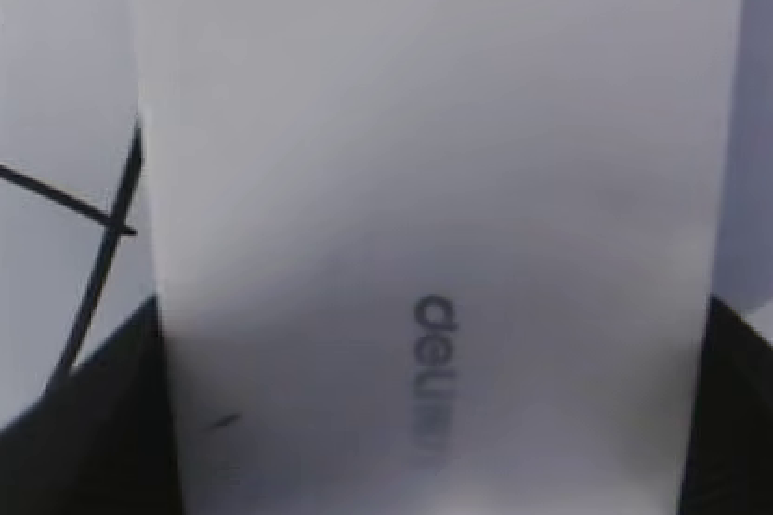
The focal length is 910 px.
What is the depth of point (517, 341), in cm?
10.1
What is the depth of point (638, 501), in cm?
11.1
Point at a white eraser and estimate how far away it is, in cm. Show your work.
Location: (426, 171)
Opposite edges: (147, 187), (721, 187)
Size in the image = 721 − 147 = 574 px
Physical size ≈ 6.0 cm
Depth = focal length × physical size / size in the image = 910 × 6.0 / 574 = 9.5 cm
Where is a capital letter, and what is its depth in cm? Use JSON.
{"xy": [8, 179], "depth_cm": 14.9}
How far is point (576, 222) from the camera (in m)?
0.096
